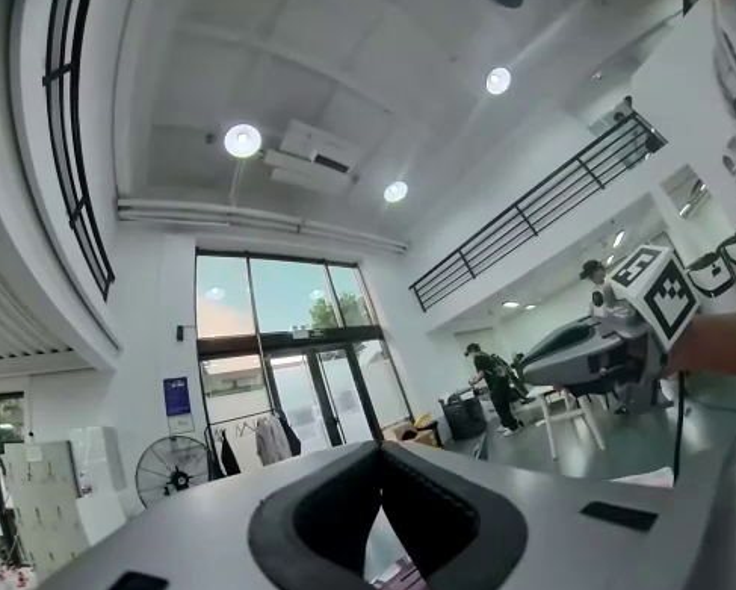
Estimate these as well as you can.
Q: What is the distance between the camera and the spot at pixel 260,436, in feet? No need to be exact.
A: 8 feet
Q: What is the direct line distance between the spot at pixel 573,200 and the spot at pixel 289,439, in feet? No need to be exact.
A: 20 feet
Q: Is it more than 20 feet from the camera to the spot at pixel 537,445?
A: no
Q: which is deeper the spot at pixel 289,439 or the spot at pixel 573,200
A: the spot at pixel 573,200
